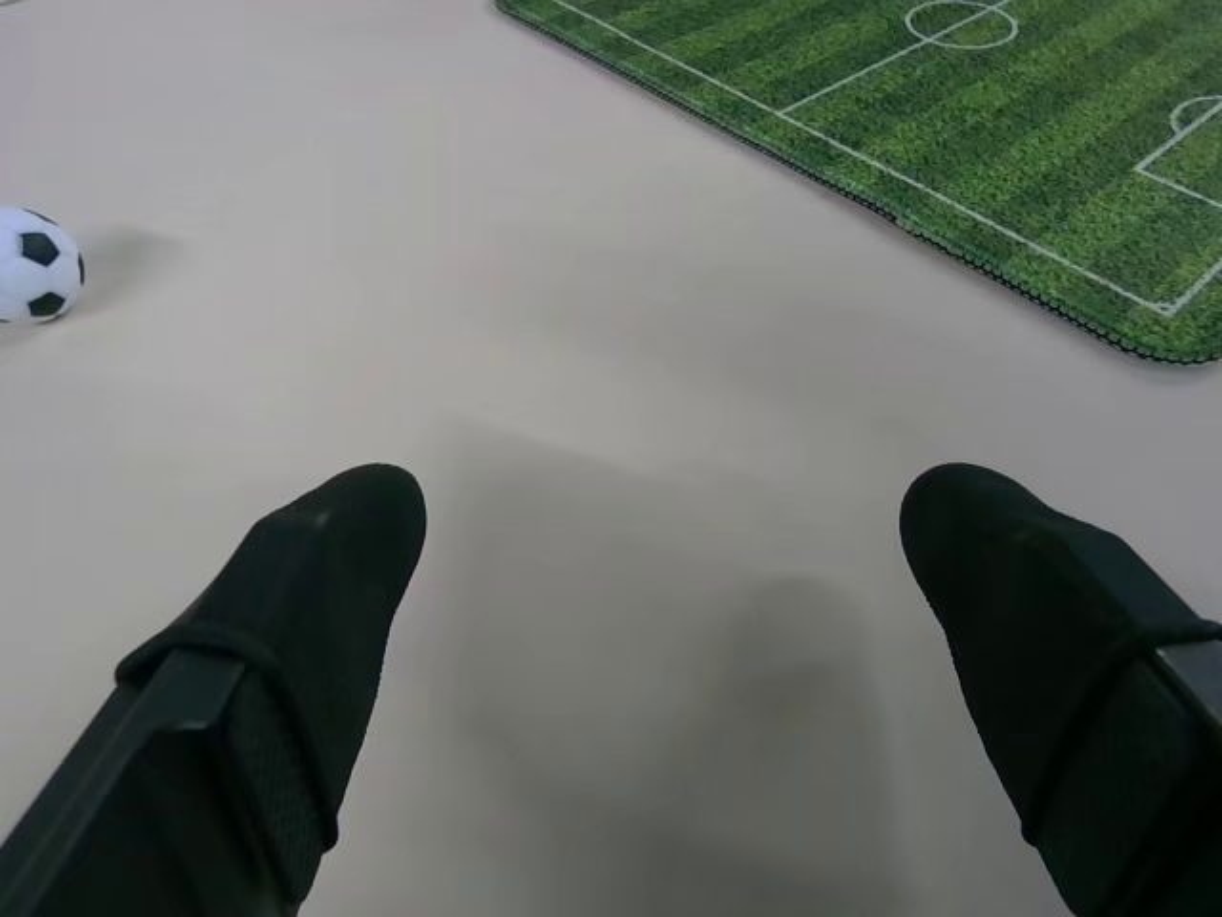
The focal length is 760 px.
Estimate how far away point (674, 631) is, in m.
0.113
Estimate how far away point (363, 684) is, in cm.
8.1
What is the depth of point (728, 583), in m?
0.117
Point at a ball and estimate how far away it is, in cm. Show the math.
Pixel: (35, 264)
Opposite edges: (42, 216), (42, 321)
Size in pixels = 321 - 216 = 105 px
Actual size ~ 2.2 cm
Distance from the camera = focal length * actual size / size in pixels = 760 * 2.2 / 105 = 15.9 cm
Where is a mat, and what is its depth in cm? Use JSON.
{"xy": [993, 155], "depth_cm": 19.1}
